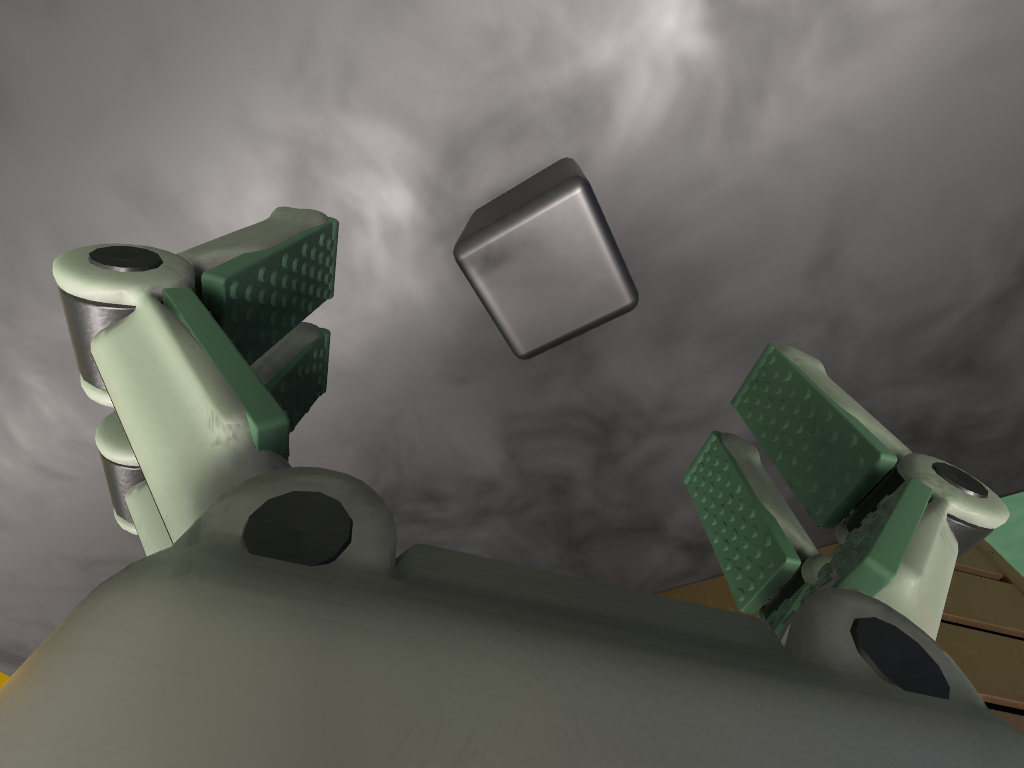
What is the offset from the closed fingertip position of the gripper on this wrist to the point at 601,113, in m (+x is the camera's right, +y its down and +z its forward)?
(0.028, -0.101, 0.052)

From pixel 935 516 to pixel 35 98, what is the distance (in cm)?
31.2

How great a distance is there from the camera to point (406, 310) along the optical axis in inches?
8.96

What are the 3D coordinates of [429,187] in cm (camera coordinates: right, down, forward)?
(-3.5, -8.4, 19.8)

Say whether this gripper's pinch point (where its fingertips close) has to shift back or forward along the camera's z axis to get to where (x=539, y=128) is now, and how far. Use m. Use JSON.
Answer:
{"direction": "forward", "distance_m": 0.055}

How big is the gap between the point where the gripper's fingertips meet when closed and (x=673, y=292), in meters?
0.118

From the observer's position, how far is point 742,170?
0.619ft

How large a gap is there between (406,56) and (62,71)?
5.38 inches

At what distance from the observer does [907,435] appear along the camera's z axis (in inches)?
9.97

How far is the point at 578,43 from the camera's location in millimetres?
169

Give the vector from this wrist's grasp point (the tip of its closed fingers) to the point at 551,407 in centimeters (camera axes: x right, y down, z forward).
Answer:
(1.5, 1.8, 12.5)

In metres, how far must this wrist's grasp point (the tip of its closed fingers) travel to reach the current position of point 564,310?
0.039

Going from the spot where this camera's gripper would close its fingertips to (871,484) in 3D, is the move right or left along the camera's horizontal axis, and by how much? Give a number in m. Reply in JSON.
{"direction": "right", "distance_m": 0.061}

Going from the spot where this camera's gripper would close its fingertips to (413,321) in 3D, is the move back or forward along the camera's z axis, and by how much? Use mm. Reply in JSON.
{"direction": "forward", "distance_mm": 102}

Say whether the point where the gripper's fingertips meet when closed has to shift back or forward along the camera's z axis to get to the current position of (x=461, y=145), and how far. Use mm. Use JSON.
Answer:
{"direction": "forward", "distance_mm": 60}

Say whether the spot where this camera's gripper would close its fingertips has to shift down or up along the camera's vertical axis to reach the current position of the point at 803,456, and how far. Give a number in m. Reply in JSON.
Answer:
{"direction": "down", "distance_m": 0.021}

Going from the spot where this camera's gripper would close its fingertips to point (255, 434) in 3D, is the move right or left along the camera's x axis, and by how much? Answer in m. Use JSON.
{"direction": "left", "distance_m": 0.033}

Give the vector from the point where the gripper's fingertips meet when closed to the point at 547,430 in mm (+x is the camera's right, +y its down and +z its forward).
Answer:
(14, 31, 133)

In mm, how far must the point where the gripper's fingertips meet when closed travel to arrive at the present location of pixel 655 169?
116

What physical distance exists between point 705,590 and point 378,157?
16.00 inches
